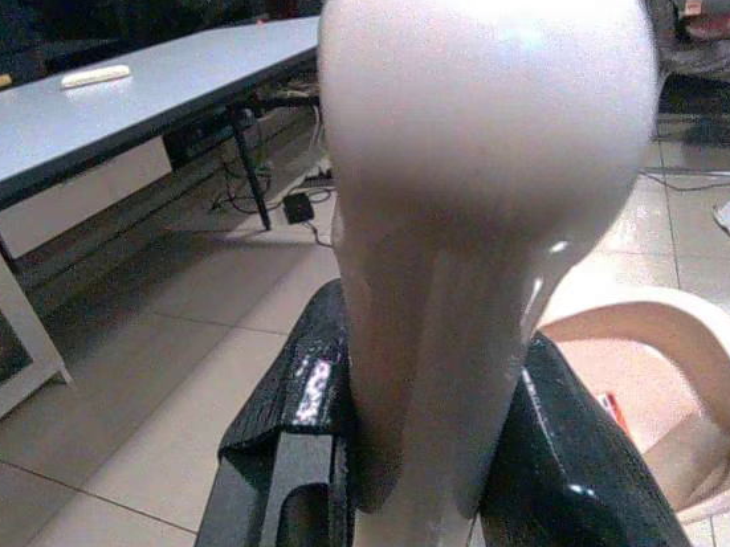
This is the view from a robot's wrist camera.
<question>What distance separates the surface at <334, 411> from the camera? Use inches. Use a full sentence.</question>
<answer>The distance from the camera to the surface at <334, 411> is 2.5 inches.</answer>
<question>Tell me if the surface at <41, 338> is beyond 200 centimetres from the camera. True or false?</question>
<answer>False</answer>
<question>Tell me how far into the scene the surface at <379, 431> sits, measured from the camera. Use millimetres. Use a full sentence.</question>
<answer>The distance between the lens and the surface at <379, 431> is 64 millimetres.</answer>
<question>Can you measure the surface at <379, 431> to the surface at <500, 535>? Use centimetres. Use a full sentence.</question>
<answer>Going straight from the surface at <379, 431> to the surface at <500, 535> covers 1.8 centimetres.</answer>
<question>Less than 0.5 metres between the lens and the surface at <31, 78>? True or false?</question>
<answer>False</answer>
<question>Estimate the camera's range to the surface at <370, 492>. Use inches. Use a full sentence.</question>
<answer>From the lens, the surface at <370, 492> is about 2.9 inches away.</answer>
